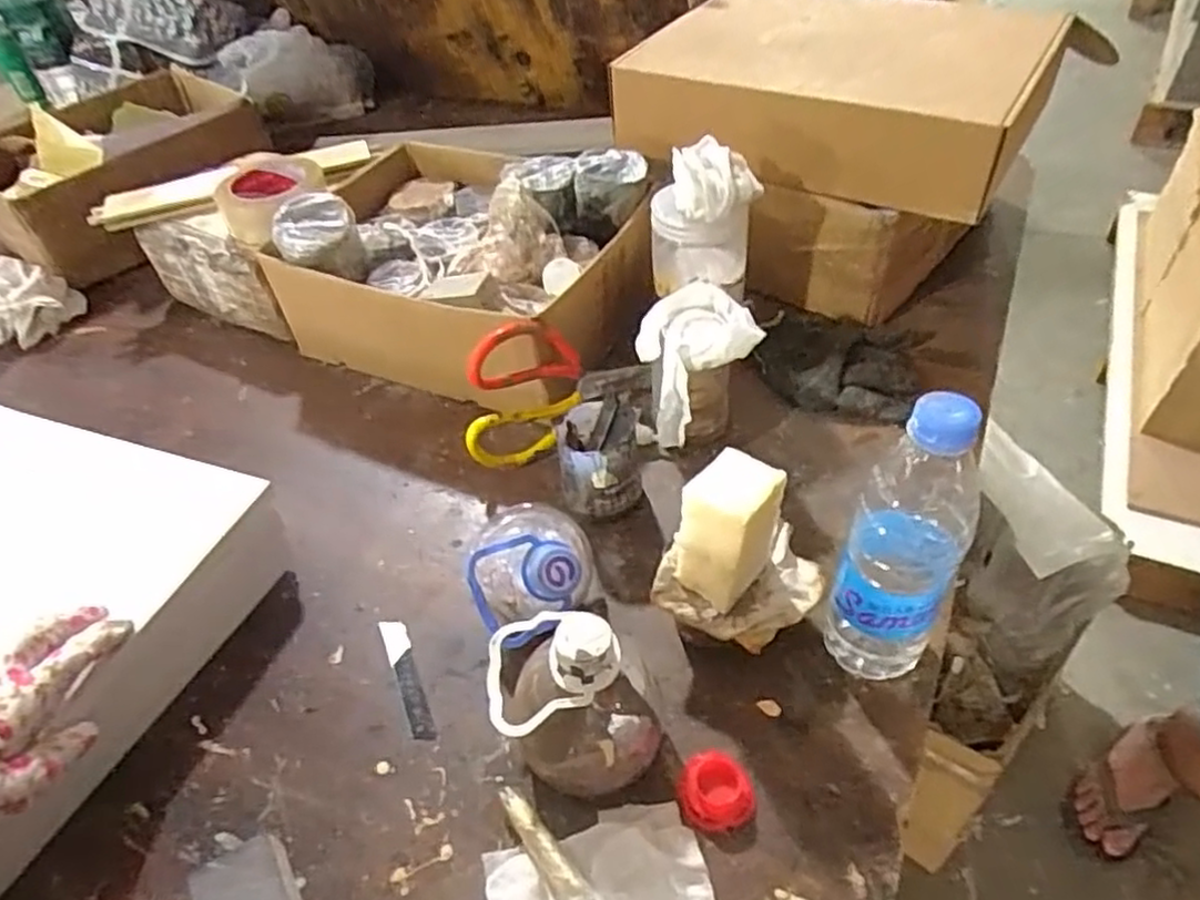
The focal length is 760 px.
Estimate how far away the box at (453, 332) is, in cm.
76.1
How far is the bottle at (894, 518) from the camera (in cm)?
44.9
